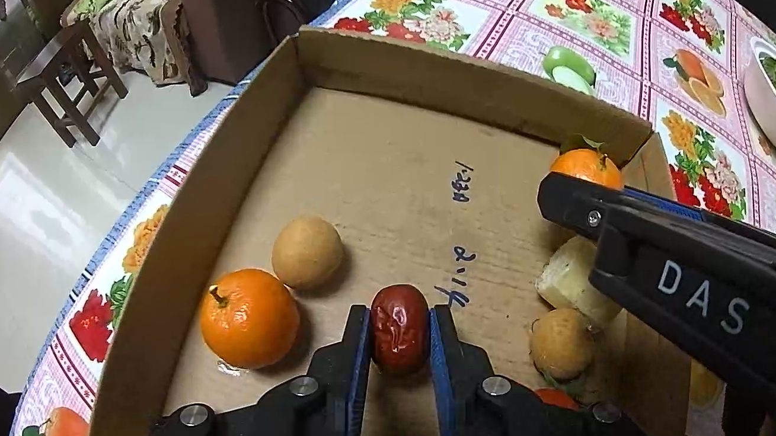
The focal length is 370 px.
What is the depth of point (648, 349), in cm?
12.4
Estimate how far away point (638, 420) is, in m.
0.113
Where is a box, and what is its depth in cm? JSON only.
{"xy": [227, 164], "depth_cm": 14.7}
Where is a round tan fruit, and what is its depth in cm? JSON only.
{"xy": [306, 251], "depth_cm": 12.9}
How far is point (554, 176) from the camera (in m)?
0.126
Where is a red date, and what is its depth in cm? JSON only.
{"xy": [399, 328], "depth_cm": 11.2}
